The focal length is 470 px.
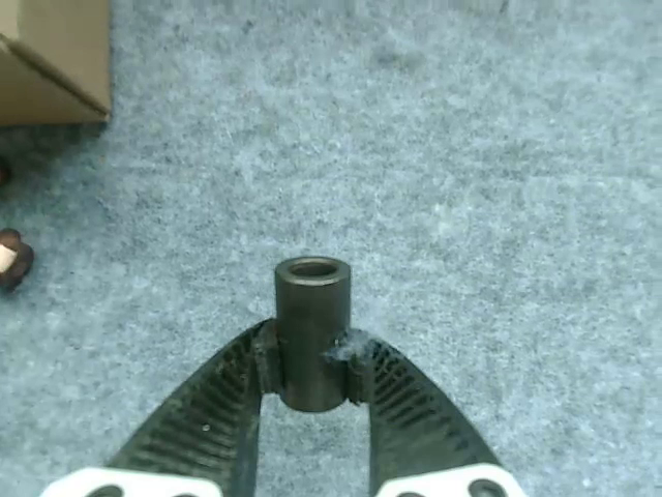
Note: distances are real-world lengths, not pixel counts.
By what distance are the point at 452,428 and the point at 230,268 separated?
95 mm

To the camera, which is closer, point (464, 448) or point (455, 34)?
point (464, 448)

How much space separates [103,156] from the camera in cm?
16.1

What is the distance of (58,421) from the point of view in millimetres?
156

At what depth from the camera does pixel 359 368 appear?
110mm

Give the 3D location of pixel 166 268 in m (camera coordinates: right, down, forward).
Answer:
(-0.060, 0.007, 0.159)

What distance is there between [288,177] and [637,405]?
0.140 meters

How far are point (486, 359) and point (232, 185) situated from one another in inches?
4.12

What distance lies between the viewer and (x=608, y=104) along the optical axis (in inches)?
6.39

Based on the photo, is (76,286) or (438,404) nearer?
(438,404)

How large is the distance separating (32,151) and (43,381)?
0.257 ft

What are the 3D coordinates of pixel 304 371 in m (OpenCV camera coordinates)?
(-0.009, 0.029, 0.112)

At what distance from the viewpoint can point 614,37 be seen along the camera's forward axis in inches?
6.45

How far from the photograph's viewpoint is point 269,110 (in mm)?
162

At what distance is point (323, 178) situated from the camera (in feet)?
0.526

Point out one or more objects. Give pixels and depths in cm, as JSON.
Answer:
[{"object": "dark sleeve", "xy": [311, 311], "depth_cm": 10.7}]

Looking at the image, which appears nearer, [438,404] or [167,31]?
[438,404]

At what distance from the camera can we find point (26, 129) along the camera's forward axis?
162 millimetres
